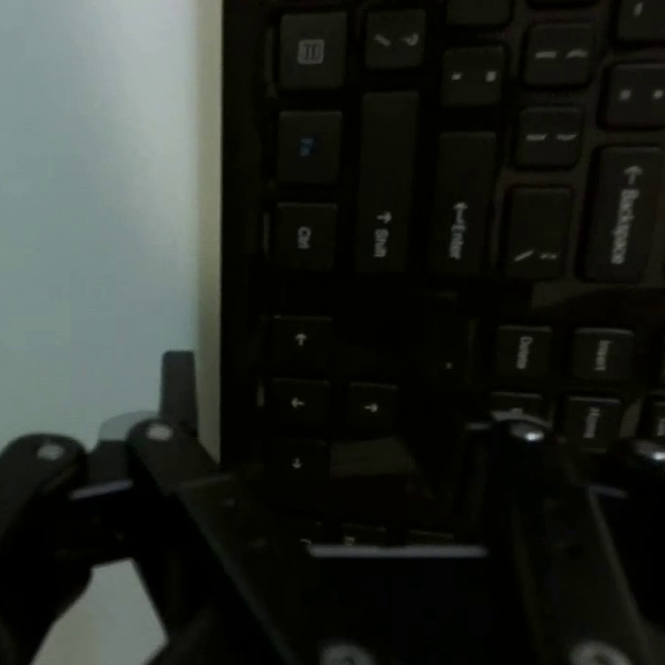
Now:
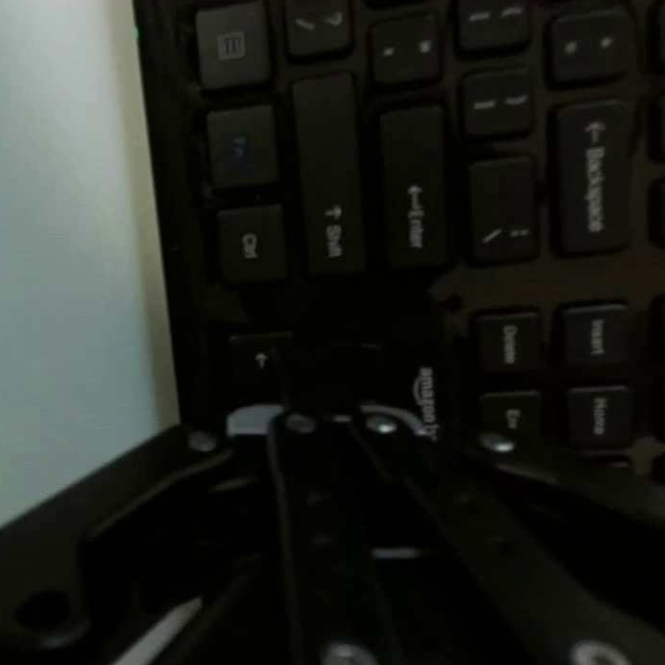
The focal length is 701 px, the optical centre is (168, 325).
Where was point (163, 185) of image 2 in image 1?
[231, 172]
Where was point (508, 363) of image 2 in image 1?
[520, 368]
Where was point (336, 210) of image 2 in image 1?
[387, 215]
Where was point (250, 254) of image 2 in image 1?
[303, 245]
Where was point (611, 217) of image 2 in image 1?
[633, 252]
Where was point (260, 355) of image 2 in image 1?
[300, 335]
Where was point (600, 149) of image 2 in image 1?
[634, 191]
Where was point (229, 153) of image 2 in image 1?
[296, 152]
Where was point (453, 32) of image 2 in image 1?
[519, 65]
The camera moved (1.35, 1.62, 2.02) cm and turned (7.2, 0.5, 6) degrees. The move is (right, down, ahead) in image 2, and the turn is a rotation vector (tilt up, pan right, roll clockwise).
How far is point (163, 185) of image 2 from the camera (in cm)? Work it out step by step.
In image 1: (231, 172)
Lens distortion: small
With the camera's turn undone = (231, 172) rotated by (-7.2, -0.5, -6) degrees = (212, 257)
Shift in y = 257 - 185 = 72 px
Pixels from centre = 257 - 325 = -68 px
Depth = (focal length * move down - pixels from centre * move ahead) / shift = (701 * 1.62 - (-68) * 2.02) / 72 = (1135.62 - (-137.36)) / 72 = 1272.98 / 72 = 17.7 cm
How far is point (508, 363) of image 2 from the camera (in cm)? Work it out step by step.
In image 1: (520, 368)
Lens distortion: small
With the camera's turn undone = (520, 368) rotated by (-7.2, -0.5, -6) degrees = (524, 420)
Shift in y = 420 - 363 = 57 px
Pixels from centre = 420 - 325 = 95 px
Depth = (focal length * move down - pixels from centre * move ahead) / shift = (701 * 1.62 - 95 * 2.02) / 57 = (1135.62 - 191.9) / 57 = 943.72 / 57 = 16.6 cm
